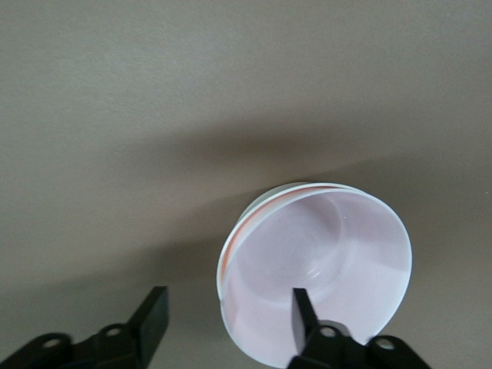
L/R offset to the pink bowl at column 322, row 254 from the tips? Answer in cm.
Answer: 6.5 centimeters to the right
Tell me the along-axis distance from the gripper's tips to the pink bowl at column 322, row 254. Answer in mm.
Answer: about 58 millimeters
